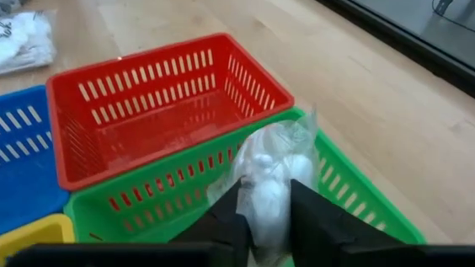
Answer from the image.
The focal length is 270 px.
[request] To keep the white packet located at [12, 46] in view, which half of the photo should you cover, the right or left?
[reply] right
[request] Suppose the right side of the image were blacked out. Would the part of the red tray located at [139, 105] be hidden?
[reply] no
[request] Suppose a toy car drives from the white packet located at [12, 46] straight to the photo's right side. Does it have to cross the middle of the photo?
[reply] yes
